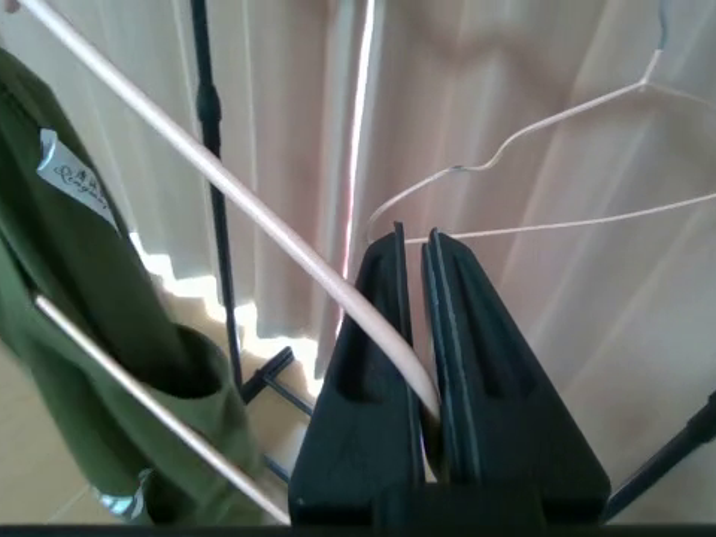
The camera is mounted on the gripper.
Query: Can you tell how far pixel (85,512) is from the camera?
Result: That's 1018 mm.
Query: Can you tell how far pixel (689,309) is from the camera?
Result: That's 632 mm.
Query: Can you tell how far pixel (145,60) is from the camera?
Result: That's 835 mm.
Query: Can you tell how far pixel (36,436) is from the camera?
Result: That's 1102 mm.
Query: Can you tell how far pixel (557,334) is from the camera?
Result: That's 784 mm.
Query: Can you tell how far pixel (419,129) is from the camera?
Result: That's 659 mm.
